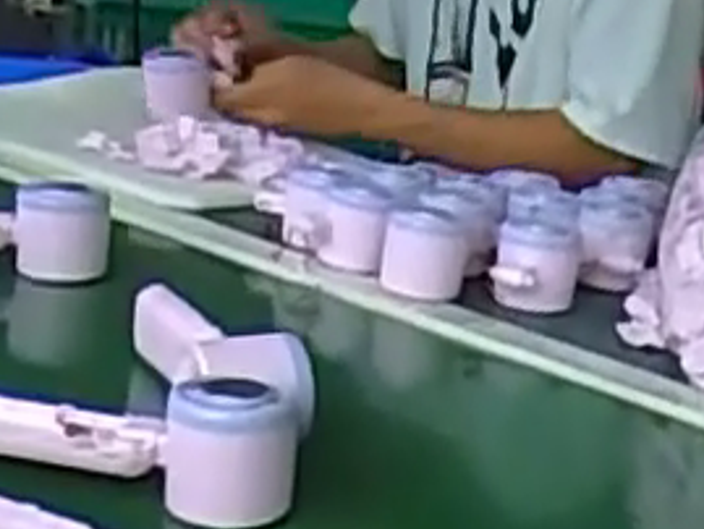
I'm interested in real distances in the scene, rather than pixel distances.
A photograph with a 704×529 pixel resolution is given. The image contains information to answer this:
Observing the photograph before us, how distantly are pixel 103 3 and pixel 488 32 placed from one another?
0.547 m

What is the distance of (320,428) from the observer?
775 millimetres

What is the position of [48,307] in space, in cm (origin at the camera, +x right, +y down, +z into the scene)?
(-18.7, 2.7, 104.0)

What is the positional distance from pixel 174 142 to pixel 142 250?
0.129 meters

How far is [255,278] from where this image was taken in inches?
45.43

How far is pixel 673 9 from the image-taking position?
1.325 m

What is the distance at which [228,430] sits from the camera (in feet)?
2.298

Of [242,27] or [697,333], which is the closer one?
[697,333]

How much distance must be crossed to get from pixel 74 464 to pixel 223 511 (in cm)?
7.1

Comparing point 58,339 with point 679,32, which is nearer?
point 58,339

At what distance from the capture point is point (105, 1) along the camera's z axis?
1834 mm

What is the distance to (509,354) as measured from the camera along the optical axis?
101.5 centimetres

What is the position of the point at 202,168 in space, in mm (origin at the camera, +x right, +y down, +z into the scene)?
(-113, -74, 1259)

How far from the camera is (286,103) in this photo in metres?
1.425

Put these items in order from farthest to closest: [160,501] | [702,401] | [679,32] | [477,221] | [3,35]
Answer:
1. [3,35]
2. [679,32]
3. [477,221]
4. [702,401]
5. [160,501]

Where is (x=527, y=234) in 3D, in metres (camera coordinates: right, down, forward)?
(0.118, -0.020, 1.074)

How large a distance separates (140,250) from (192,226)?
4.2 cm

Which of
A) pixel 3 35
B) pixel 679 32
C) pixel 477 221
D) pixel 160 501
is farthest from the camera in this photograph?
pixel 3 35

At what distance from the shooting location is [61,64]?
1.496 m

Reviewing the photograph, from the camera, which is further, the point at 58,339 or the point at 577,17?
the point at 577,17

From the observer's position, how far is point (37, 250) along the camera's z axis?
3.378 feet

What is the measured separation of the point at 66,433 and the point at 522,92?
0.805 metres

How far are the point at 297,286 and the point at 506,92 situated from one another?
418 mm
